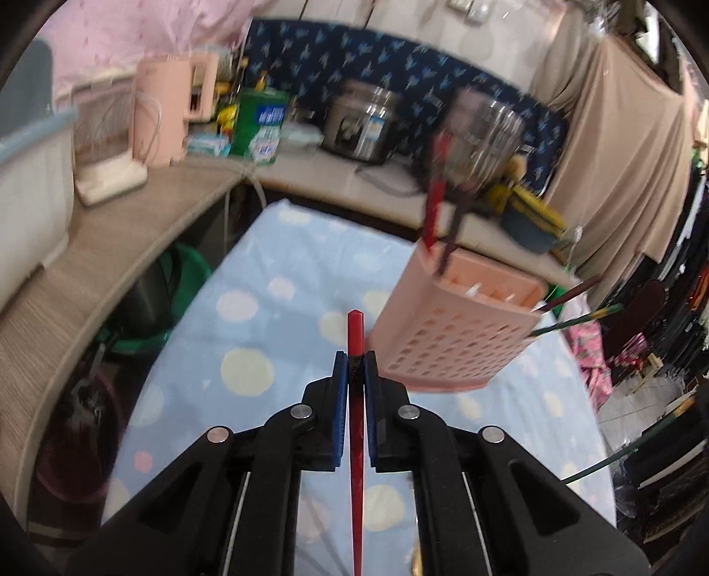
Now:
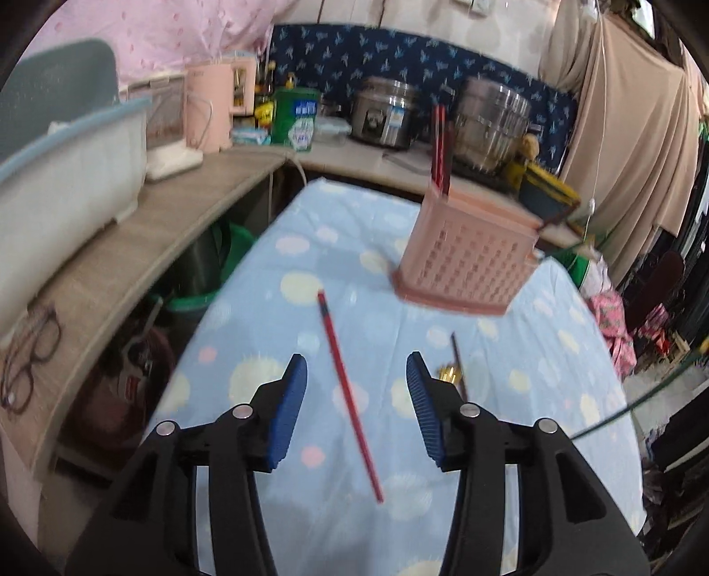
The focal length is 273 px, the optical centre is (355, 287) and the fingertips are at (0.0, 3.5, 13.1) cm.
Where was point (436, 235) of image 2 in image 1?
[422, 321]
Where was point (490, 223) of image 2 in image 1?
[489, 306]
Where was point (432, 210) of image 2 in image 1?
[421, 290]
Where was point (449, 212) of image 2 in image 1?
[442, 297]
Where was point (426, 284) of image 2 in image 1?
[402, 368]
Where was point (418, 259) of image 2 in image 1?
[396, 343]
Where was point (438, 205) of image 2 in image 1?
[429, 286]
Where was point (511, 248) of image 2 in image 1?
[509, 332]
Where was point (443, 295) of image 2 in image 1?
[421, 377]
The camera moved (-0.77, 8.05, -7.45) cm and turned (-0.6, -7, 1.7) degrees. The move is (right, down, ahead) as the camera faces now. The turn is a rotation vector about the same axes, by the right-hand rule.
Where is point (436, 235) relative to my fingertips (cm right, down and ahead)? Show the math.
In image 1: (422, 321)
Lens distortion: small
With the camera's turn undone = (422, 321) rotated by (0.6, 7, -1.7) degrees = (460, 317)
Disparity in y = 317 - 235 = 82 px
Pixels from centre = 317 - 287 = 30 px
Depth = (focal length · move down - pixels from centre · move ahead) / disparity = (273 · 8.05 - 30 · (-7.45)) / 82 = (2197.65 - (-223.5)) / 82 = 2421.15 / 82 = 29.5 cm
Right of the camera ≈ 9.1 cm
Down from the camera ≈ -5.8 cm
Offset = (right, down, depth) - fingertips = (9.1, -5.8, 29.5) - (0.0, 3.5, 13.1) = (9.1, -9.3, 16.4) cm
If I closed now, would that point be between the fingertips? no
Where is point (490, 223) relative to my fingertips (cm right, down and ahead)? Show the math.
In image 1: (489, 306)
Lens distortion: too large to triangulate
Depth ≈ 26.4 cm
Right of the camera ≈ 14.7 cm
Down from the camera ≈ -7.0 cm
Offset = (right, down, depth) - fingertips = (14.7, -7.0, 26.4) - (0.0, 3.5, 13.1) = (14.7, -10.5, 13.3) cm
If I closed now, would that point be between the fingertips? no
